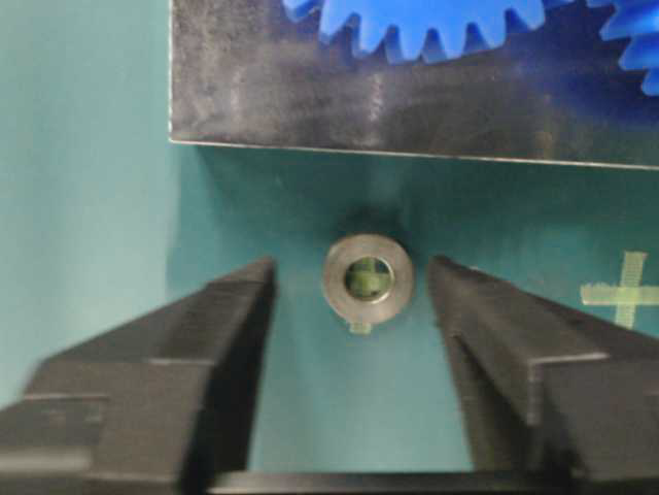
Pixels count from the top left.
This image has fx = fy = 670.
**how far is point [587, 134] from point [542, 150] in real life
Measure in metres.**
It comes to 0.010 metres.

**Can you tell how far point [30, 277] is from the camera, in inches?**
6.8 inches, roughly.

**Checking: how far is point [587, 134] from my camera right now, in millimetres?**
That's 143 millimetres.

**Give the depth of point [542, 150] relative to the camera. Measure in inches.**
Roughly 5.7 inches from the viewpoint.

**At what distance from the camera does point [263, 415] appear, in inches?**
I'd say 7.2 inches.

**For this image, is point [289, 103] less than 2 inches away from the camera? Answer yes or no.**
no

